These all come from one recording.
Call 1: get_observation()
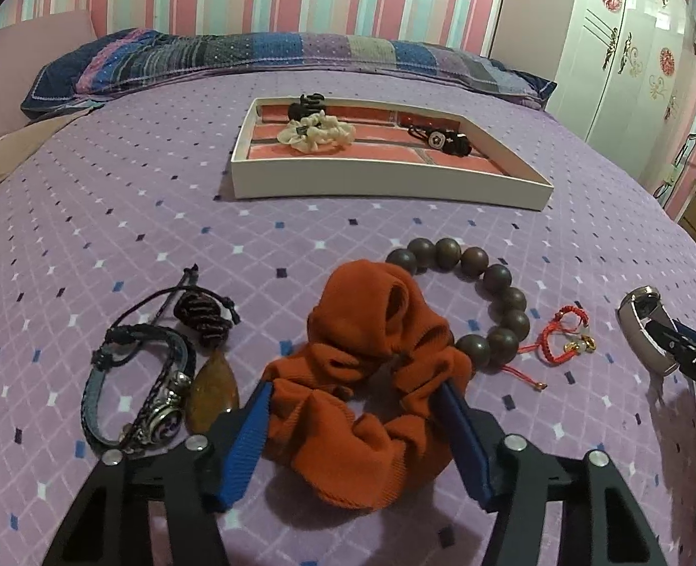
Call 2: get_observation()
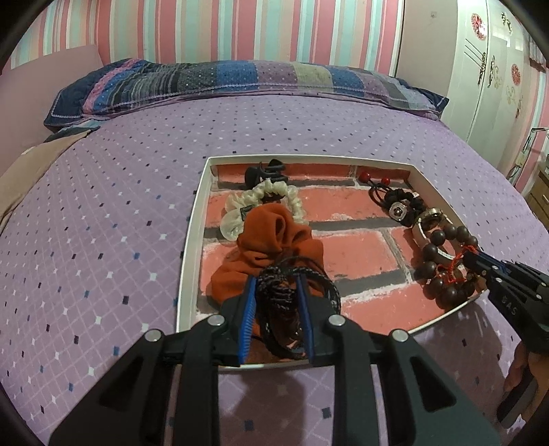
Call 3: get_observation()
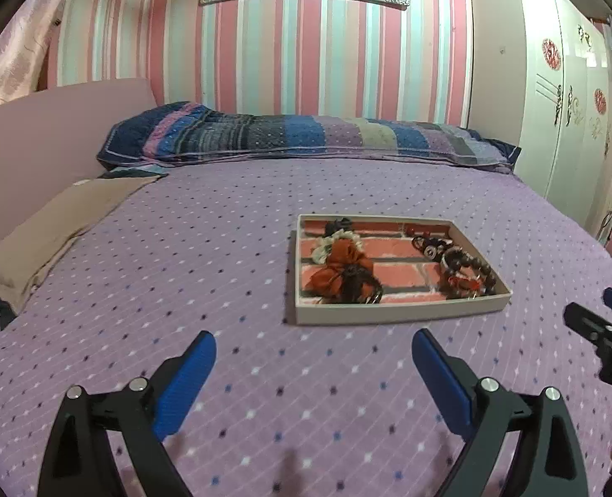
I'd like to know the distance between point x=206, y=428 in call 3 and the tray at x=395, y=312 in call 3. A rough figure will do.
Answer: 25 cm.
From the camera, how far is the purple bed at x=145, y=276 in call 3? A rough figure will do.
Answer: 38 cm.
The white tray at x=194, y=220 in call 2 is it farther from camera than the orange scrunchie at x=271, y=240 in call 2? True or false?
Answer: True.
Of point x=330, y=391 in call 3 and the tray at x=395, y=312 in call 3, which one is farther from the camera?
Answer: The tray at x=395, y=312 in call 3.
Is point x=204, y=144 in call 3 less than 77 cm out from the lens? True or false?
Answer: False.
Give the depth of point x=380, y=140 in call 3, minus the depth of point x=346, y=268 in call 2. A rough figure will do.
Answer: 84 cm.
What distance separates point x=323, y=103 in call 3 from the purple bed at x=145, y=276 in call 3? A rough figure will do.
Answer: 153 cm.
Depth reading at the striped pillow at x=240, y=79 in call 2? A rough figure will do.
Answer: 68 cm.
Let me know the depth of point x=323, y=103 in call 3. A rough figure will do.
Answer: 148 cm.
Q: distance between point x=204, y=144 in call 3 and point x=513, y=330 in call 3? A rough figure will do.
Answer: 119 cm.
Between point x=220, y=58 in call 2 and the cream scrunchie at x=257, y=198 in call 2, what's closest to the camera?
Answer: The cream scrunchie at x=257, y=198 in call 2.
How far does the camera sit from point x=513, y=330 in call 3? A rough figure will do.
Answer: 28 cm.
